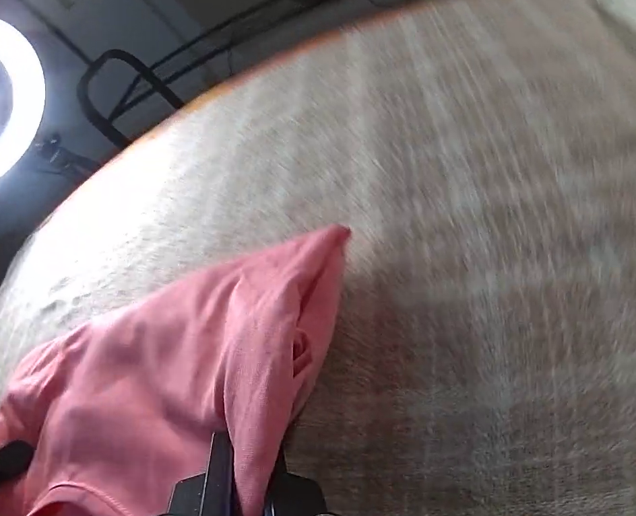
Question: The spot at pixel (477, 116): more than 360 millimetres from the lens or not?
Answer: No

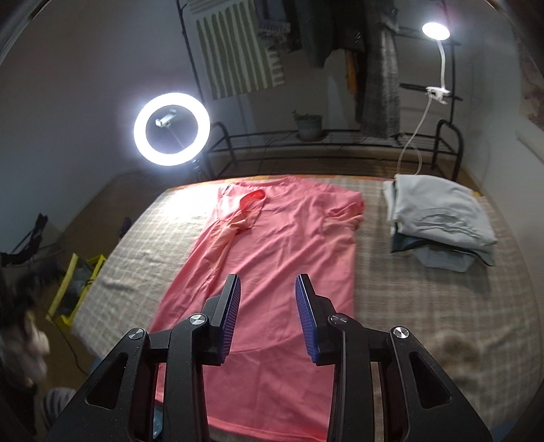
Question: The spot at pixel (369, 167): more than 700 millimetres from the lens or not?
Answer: Yes

